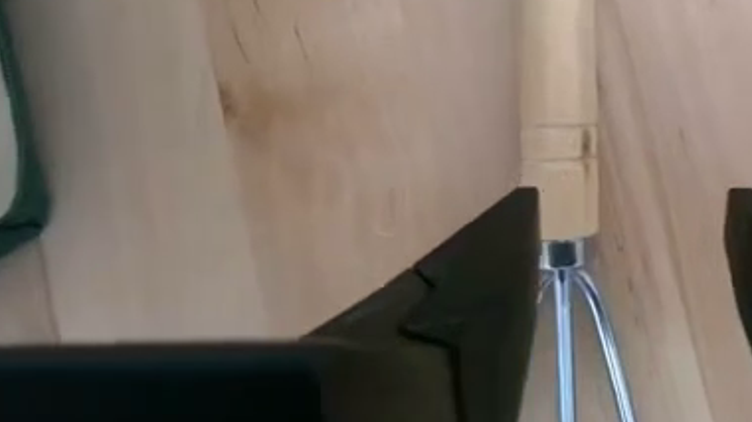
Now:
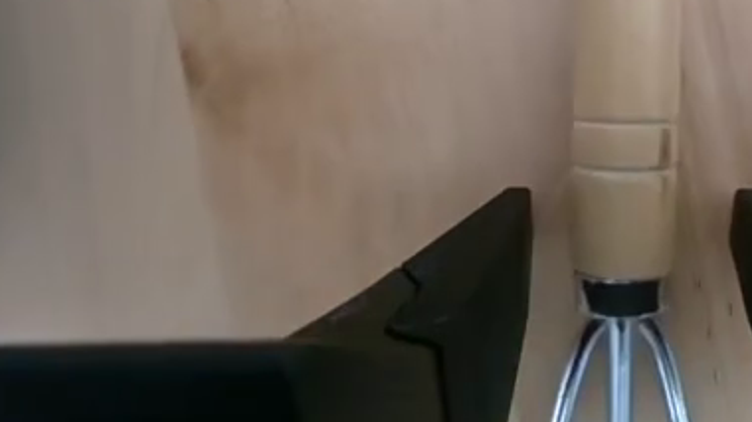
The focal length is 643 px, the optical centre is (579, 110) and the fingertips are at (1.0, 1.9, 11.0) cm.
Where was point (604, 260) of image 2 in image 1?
[549, 227]
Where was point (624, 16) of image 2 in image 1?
[553, 54]
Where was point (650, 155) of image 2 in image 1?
[577, 149]
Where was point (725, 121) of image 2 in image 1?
[634, 123]
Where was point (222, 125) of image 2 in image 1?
[253, 147]
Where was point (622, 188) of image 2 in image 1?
[560, 173]
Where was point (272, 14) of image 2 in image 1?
[290, 59]
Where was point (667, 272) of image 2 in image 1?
[594, 233]
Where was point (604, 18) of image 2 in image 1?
[540, 54]
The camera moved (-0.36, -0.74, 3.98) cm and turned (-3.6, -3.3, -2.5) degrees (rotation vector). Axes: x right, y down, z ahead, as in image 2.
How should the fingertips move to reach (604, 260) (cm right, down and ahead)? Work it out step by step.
In image 1: (549, 227)
Lens distortion: small
With the camera's turn undone = (549, 227) rotated by (3.6, 3.3, 2.5) degrees = (582, 185)
Parallax in y = 185 − 260 = -75 px
Pixels from centre = 185 − 110 = 75 px
Depth = (focal length × move down − pixels from centre × move ahead) ÷ parallax = (643 × (-0.74) − 75 × 3.98) ÷ (-75) = (-475.82 − 298.5) ÷ (-75) = -774.32 ÷ (-75) = 10.3 cm
Right of the camera = (x − centre x) × depth ÷ focal length = (604 − 579) × 10.3 ÷ 643 = 0.4 cm
Down from the camera = (y − centre y) × depth ÷ focal length = (260 − 110) × 10.3 ÷ 643 = 2.4 cm
From the fingertips = (right, down, depth) − fingertips = (0.4, 2.4, 10.3) − (1.0, 1.9, 11.0) = (-0.6, 0.5, -0.7) cm
Between the fingers? yes
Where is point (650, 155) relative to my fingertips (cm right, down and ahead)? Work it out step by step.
In image 1: (577, 149)
Lens distortion: small
With the camera's turn undone = (577, 149) rotated by (3.6, 3.3, 2.5) degrees = (613, 109)
Parallax in y = 109 − 155 = -46 px
Pixels from centre = 109 − 110 = -1 px
Depth = (focal length × move down − pixels from centre × move ahead) ÷ parallax = (643 × (-0.74) − (-1) × 3.98) ÷ (-46) = (-475.82 − (-3.98)) ÷ (-46) = -471.84 ÷ (-46) = 10.3 cm
Right of the camera = (x − centre x) × depth ÷ focal length = (650 − 579) × 10.3 ÷ 643 = 1.1 cm
Down from the camera = (y − centre y) × depth ÷ focal length = (155 − 110) × 10.3 ÷ 643 = 0.7 cm
From the fingertips = (right, down, depth) − fingertips = (1.1, 0.7, 10.3) − (1.0, 1.9, 11.0) = (0.1, -1.2, -0.7) cm
Between the fingers? maybe
